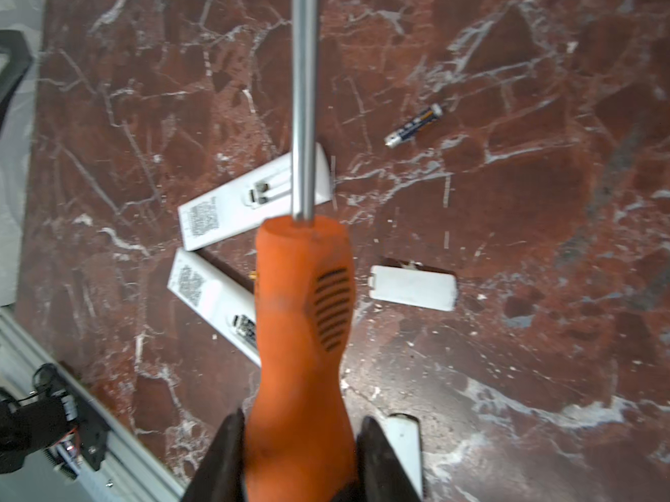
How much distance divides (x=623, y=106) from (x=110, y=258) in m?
0.546

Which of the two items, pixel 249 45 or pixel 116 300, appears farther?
pixel 116 300

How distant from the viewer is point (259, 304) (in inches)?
2.70

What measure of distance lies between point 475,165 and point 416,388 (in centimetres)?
16.2

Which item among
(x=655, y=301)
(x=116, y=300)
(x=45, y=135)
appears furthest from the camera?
(x=45, y=135)

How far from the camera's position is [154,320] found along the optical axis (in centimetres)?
41.4

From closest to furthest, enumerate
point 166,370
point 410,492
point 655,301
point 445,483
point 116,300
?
point 410,492, point 655,301, point 445,483, point 166,370, point 116,300

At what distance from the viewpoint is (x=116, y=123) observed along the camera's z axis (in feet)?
1.439

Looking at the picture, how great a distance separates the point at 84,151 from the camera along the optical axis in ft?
1.564

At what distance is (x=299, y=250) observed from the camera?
0.063 meters

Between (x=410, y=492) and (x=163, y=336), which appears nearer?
(x=410, y=492)

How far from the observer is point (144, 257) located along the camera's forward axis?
0.420 m

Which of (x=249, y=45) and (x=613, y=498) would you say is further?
(x=249, y=45)

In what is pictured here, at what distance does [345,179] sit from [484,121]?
0.360ft

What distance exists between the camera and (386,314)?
285 millimetres

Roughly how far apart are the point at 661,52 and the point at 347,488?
0.271m

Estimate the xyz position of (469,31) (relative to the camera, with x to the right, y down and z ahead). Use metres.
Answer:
(0.094, -0.147, 0.251)

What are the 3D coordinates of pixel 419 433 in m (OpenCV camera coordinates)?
(0.062, 0.130, 0.277)

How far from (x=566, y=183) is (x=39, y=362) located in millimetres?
774

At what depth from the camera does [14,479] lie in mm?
607

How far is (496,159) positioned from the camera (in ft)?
0.813

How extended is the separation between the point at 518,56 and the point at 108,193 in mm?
492

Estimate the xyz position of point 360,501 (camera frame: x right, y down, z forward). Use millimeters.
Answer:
(5, 55, 85)
